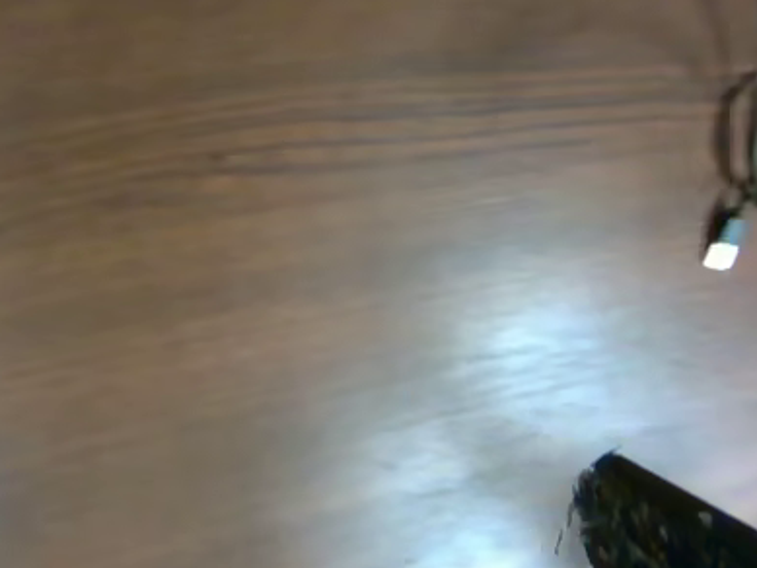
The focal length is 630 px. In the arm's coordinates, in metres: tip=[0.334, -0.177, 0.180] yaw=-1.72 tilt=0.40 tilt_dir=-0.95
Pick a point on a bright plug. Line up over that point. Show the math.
Bright plug: pixel (724, 253)
Where the gripper would land: (164, 259)
Gap right in the picture ≈ 0.324 m
Gap up in the picture ≈ -0.010 m
Picture right, in the arm's axes = (cos(yaw), sin(yaw)) = (cos(-1.72), sin(-1.72)) = (-0.149, -0.989)
Picture up, in the arm's axes = (-sin(yaw), cos(yaw)) = (0.989, -0.149)
Move = gap right · picture right + gap up · picture up = 0.324 · (-0.149, -0.989) + (-0.010) · (0.989, -0.149) = (-0.058, -0.319) m
Goal = tip + move = (0.334, -0.177) + (-0.058, -0.319) = (0.276, -0.496) m
Distance to move = √((-0.058)² + (-0.319)²) = 0.324 m
Already lined up (within 0.02 m)? 0.324 ≥ 0.02, so no
